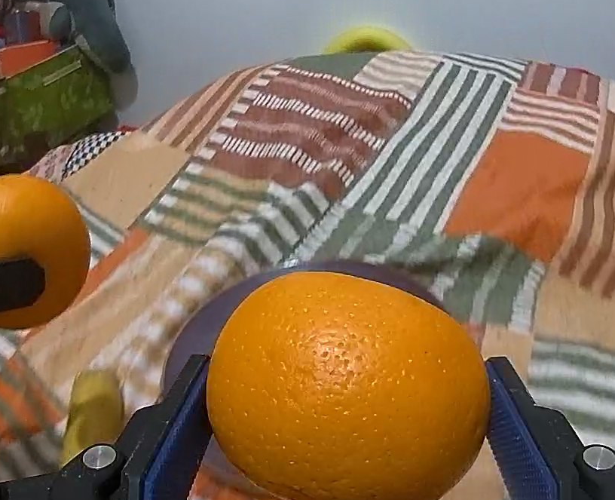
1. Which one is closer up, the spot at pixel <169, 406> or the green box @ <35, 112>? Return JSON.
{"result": "spot at pixel <169, 406>"}
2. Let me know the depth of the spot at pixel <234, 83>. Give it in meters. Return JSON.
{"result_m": 0.574}
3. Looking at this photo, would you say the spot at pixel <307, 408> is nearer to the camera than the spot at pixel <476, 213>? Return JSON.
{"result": true}
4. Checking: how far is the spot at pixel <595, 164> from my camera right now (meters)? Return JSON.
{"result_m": 0.420}
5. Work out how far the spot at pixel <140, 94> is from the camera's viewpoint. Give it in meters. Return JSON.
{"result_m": 1.599}
